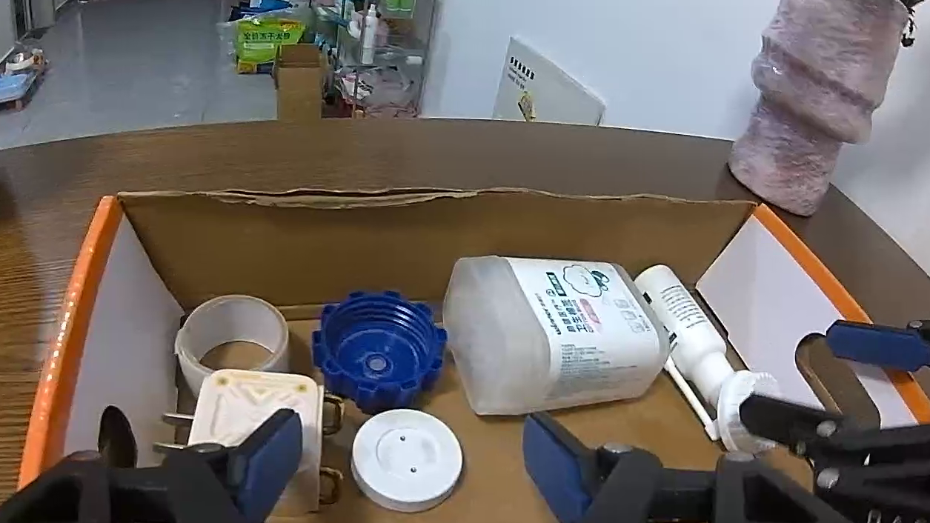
What gripper opening do I need for the blue lid (millimetres)? Digits only. Answer: 51
How far off is the blue lid from whoever took this picture (millimetres)? Digits only. Answer: 226
nearer the camera? the vase or the cardboard box at [299, 75] Answer: vase
